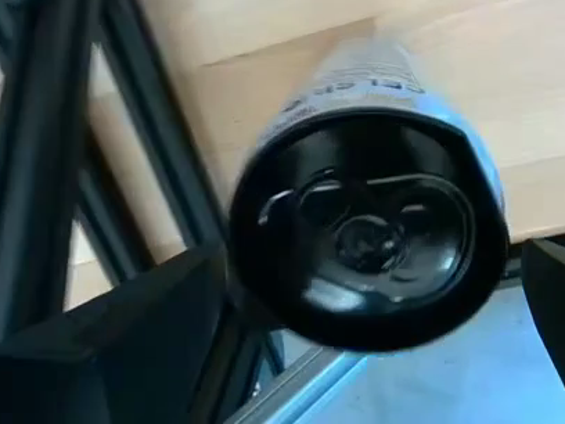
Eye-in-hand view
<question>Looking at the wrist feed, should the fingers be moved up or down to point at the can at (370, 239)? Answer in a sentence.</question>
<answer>In the camera picture, the jaws need to travel toward the can at (370, 239) by going up.</answer>
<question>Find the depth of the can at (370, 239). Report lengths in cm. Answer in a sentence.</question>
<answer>The range from the camera to the can at (370, 239) is 9.3 cm.</answer>
